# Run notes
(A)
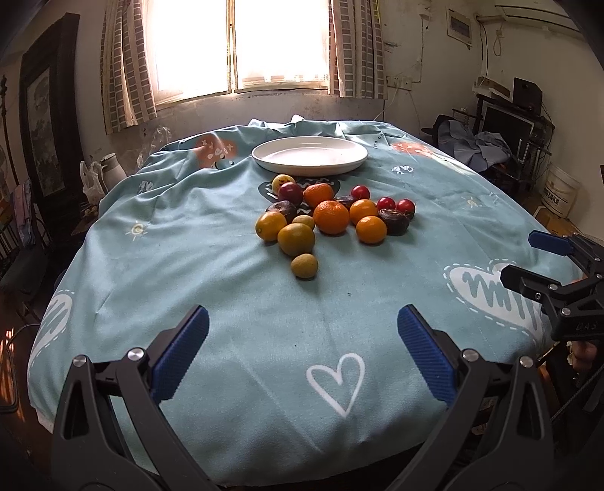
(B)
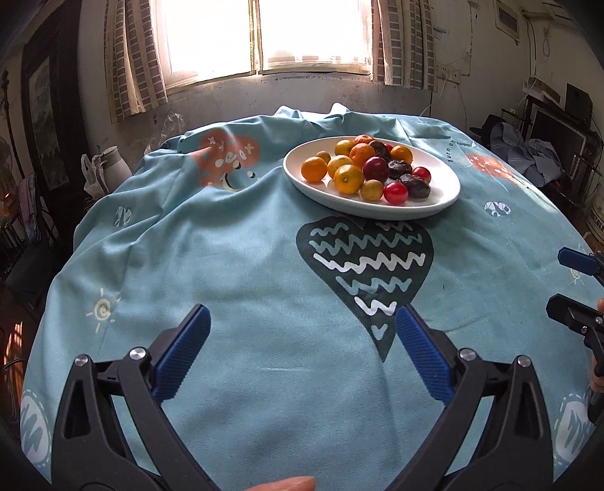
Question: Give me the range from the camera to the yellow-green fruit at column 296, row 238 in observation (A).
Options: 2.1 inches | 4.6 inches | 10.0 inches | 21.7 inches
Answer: 10.0 inches

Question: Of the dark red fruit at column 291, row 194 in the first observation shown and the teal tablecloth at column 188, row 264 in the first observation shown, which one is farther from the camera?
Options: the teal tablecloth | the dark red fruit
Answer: the dark red fruit

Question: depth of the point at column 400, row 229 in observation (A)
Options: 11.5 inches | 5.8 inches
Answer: 11.5 inches

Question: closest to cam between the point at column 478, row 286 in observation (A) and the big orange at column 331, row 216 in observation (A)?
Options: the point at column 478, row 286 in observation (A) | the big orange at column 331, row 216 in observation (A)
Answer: the point at column 478, row 286 in observation (A)

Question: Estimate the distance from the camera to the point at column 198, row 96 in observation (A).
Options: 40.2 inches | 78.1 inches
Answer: 40.2 inches

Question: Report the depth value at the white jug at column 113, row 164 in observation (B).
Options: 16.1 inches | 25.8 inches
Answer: 25.8 inches

